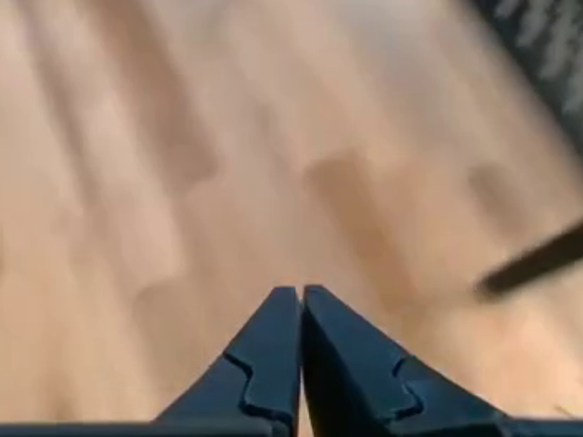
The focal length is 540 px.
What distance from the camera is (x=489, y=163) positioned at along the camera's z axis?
34.9 cm

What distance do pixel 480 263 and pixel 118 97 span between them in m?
0.25

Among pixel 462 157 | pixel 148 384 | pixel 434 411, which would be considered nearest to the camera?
pixel 434 411

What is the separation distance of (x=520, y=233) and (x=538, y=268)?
0.03m

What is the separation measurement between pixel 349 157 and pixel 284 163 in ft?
0.14

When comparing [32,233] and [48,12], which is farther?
[48,12]

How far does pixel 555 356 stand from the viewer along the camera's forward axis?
310 mm

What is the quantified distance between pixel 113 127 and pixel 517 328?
27.1 centimetres

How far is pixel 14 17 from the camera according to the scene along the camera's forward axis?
14.30 inches

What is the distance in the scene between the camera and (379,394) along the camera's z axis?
6.5cm

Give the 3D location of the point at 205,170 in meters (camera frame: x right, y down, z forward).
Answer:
(-0.054, -0.030, 0.334)

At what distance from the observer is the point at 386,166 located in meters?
0.34

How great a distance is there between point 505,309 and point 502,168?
0.09 metres

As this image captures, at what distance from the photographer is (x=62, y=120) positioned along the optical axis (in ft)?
1.11

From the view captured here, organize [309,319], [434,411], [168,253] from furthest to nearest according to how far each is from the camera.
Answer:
[168,253] → [309,319] → [434,411]

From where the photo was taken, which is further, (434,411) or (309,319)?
(309,319)

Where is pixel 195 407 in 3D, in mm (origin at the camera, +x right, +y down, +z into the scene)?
(-11, 21, 60)

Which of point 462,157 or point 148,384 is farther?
point 462,157

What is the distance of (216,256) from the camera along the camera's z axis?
31.4 centimetres

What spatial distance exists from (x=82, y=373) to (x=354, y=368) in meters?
0.25

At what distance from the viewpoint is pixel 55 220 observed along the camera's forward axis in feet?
1.03

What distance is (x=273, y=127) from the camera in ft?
1.14

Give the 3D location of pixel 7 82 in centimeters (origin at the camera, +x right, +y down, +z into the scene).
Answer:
(-19.0, -9.1, 34.5)
